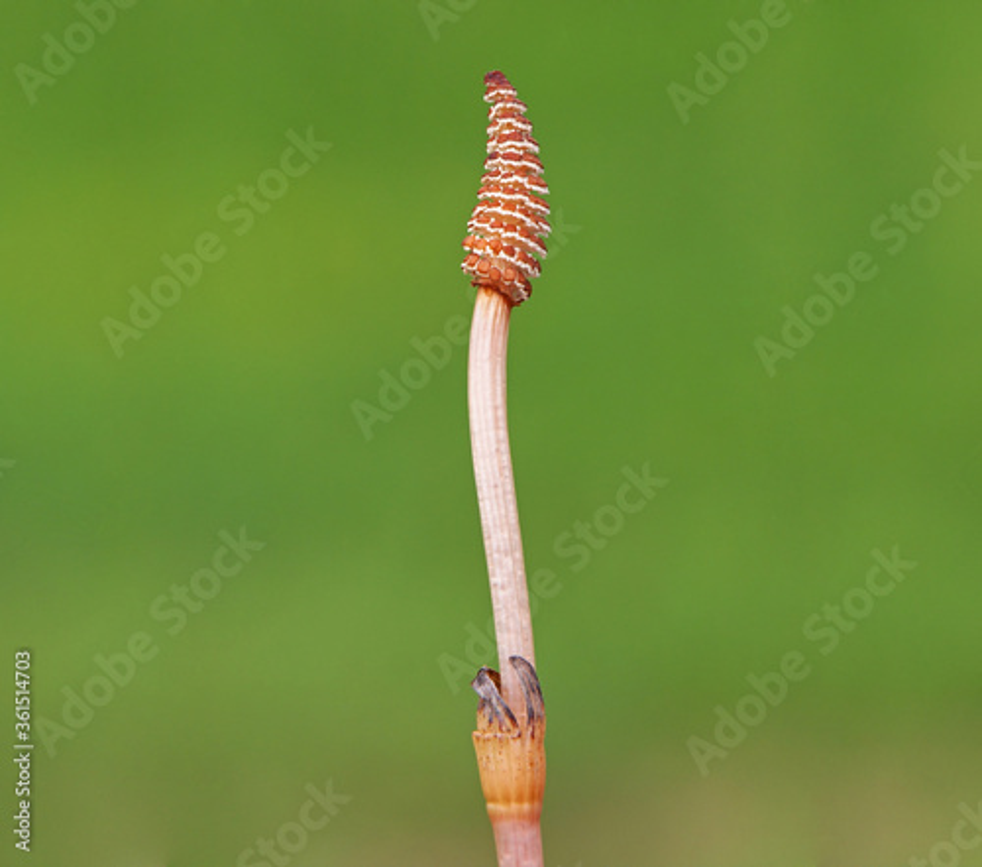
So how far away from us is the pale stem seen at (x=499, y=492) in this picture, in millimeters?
251 mm.
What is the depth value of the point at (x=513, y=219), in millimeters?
252 mm.
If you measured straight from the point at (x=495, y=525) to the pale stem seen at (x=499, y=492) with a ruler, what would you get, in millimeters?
4 mm.
